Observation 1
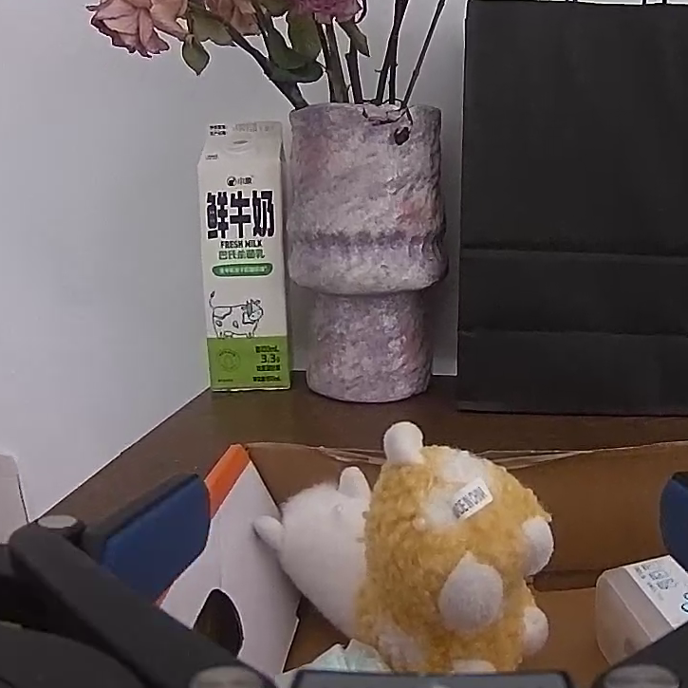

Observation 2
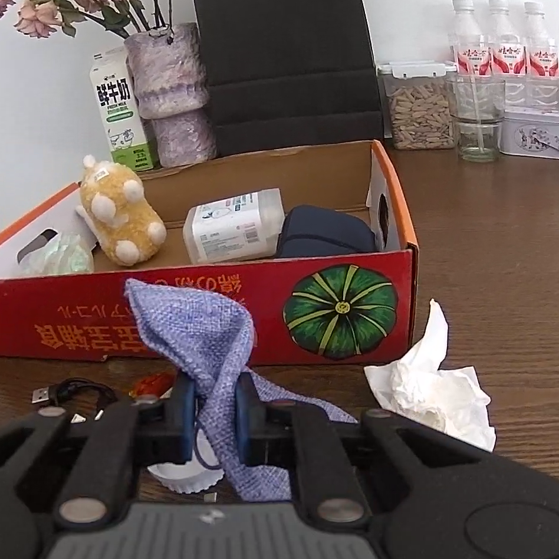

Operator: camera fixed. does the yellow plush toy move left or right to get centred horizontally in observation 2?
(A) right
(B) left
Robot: A
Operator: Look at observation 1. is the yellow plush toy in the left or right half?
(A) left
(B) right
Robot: B
